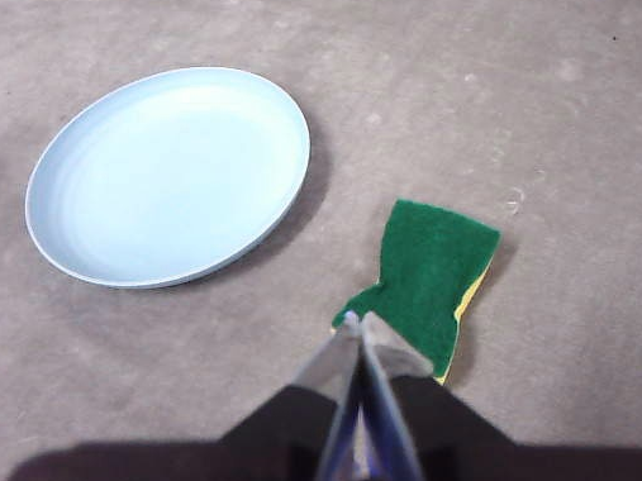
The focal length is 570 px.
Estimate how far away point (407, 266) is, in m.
0.326
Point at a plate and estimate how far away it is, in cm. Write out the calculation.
Position in the image: (171, 174)
Endpoints: (26, 226), (308, 132)
Size in the image = √((308 - 26)² + (226 - 132)²) = 297 px
Real size ≈ 19.8 cm
Distance = focal length · real size / size in the image = 570 · 19.8 / 297 = 38.0 cm
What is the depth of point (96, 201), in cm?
41.2
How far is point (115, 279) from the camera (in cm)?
36.0
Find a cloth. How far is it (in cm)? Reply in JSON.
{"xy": [434, 276], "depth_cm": 31.7}
